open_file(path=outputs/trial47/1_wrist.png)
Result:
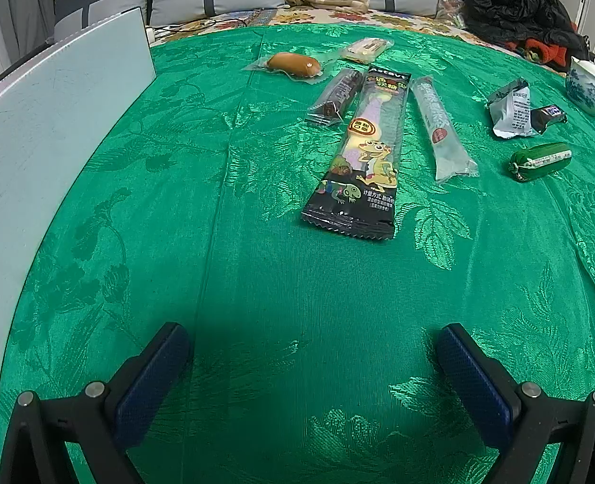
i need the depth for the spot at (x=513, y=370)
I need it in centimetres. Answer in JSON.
{"result_cm": 9.4}
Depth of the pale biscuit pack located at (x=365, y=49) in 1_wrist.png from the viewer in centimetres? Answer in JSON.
{"result_cm": 27.2}
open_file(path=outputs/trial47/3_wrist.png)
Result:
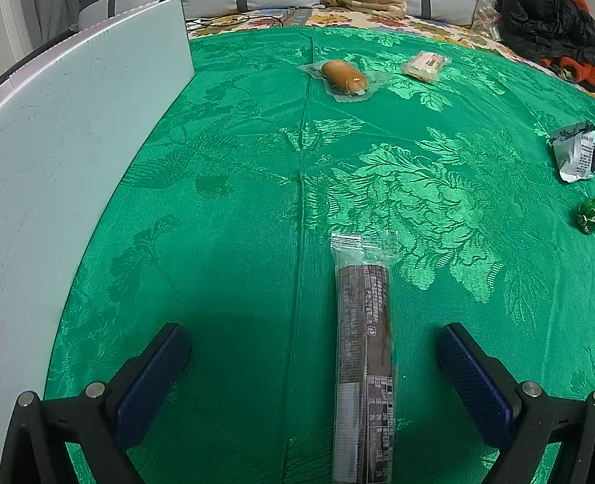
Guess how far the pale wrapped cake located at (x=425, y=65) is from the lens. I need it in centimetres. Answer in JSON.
{"result_cm": 24.5}
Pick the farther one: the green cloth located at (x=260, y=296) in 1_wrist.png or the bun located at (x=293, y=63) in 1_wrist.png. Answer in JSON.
{"result": "bun"}
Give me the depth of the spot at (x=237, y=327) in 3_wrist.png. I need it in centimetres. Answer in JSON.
{"result_cm": 11.6}
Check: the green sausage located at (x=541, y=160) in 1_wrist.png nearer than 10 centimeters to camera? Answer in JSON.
{"result": false}
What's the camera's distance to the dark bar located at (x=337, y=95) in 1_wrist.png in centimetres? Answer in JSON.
{"result_cm": 19.6}
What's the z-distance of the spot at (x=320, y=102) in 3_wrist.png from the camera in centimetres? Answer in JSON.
{"result_cm": 22.1}
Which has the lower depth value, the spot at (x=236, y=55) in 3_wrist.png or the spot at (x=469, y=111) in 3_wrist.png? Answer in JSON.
{"result": "spot at (x=469, y=111) in 3_wrist.png"}
